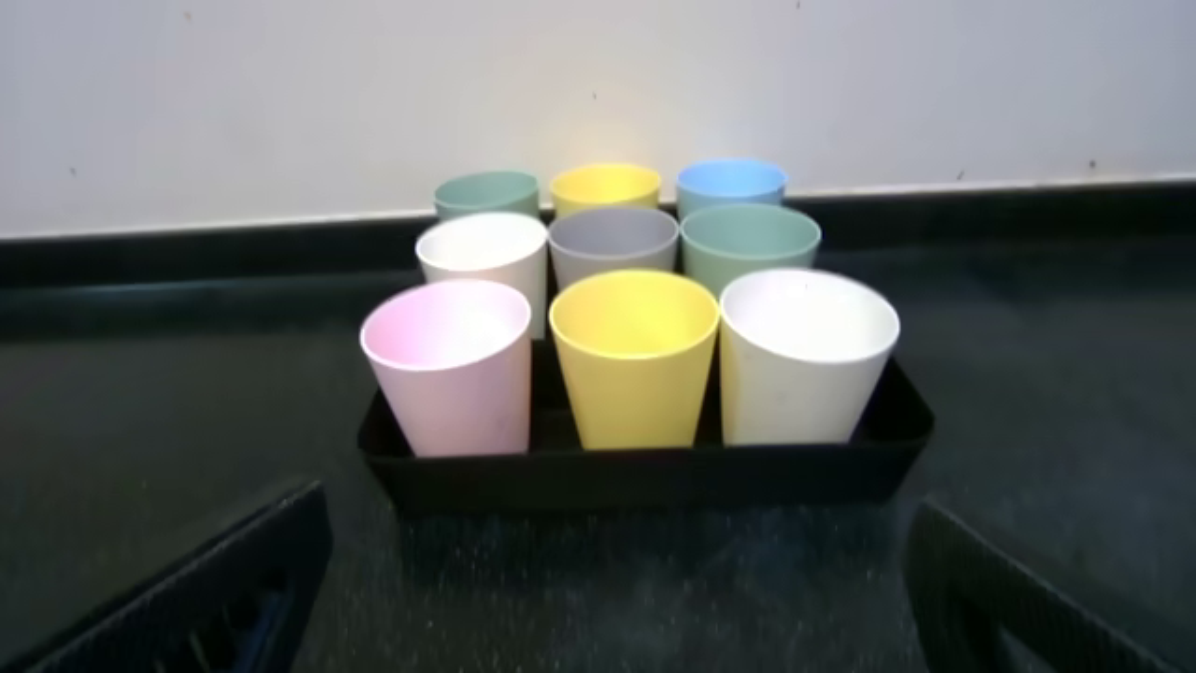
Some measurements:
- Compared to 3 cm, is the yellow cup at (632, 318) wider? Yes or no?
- yes
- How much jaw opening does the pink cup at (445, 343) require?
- 6.6 cm
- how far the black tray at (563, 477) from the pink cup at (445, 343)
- 8.5 cm
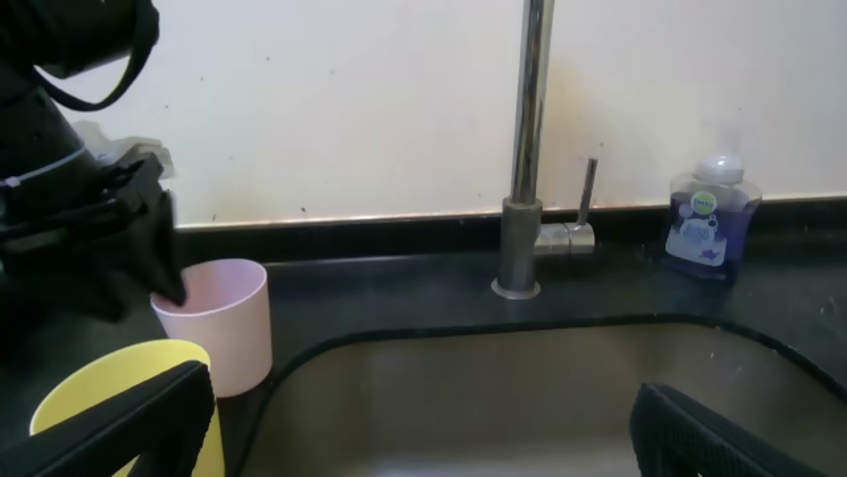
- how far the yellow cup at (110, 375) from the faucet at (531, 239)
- 32.7 cm
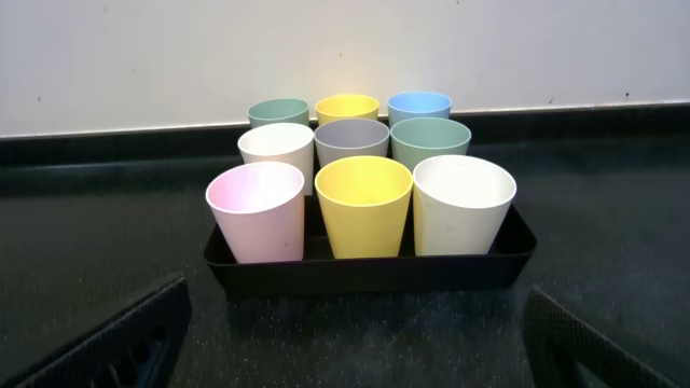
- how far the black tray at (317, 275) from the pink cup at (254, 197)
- 8.3 cm
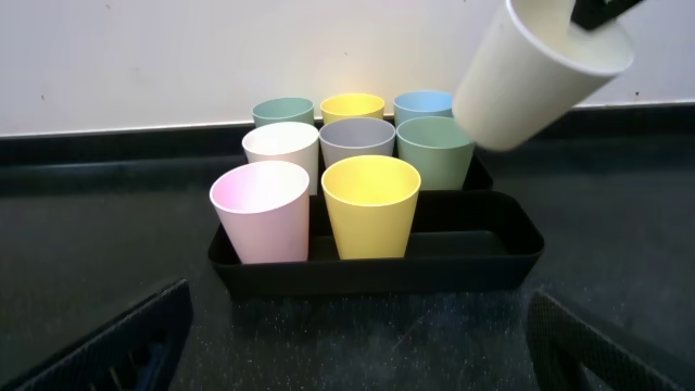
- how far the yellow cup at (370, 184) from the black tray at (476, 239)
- 11.6 cm
